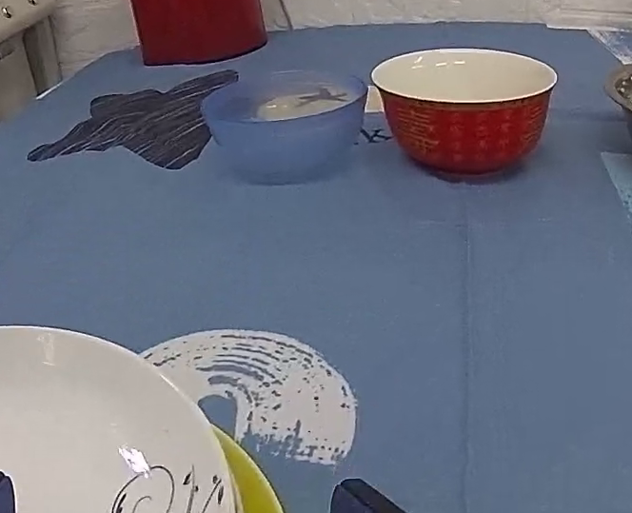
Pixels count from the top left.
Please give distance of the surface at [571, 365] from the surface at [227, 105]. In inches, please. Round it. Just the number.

11

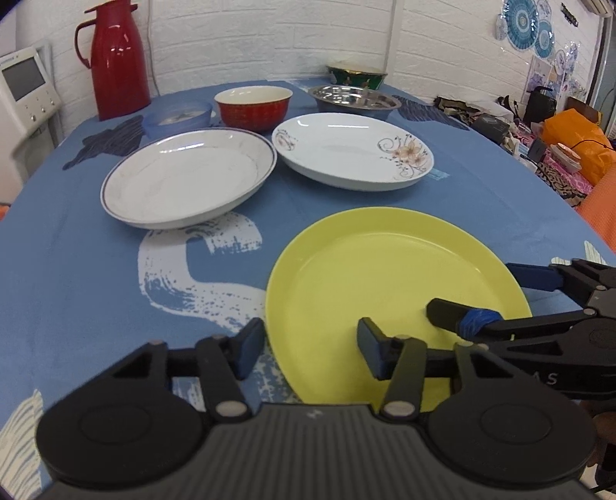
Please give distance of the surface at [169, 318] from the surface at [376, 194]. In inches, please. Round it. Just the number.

9

